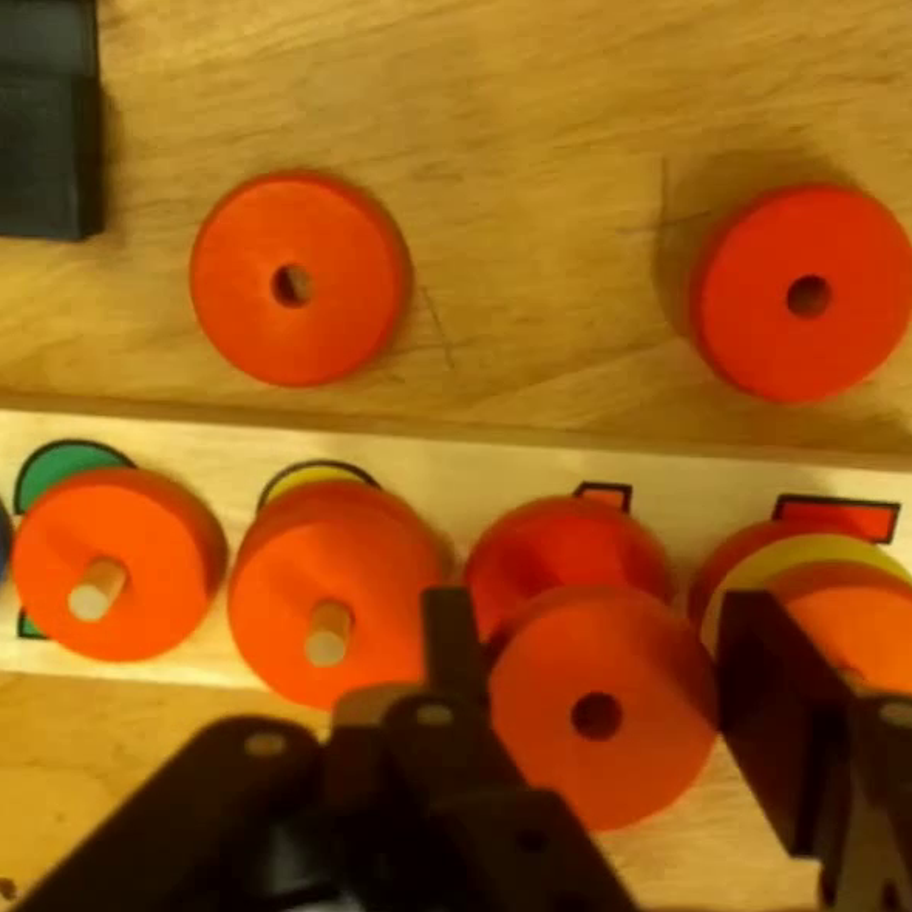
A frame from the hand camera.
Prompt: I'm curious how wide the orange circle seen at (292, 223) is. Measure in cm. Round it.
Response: I'd estimate 4 centimeters.

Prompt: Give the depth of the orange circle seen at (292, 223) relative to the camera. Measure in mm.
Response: About 190 millimeters.

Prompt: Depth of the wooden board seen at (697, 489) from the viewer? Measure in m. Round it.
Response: Somewhere near 0.20 meters.

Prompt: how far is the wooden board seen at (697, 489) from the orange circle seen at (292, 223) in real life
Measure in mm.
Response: approx 85 millimeters

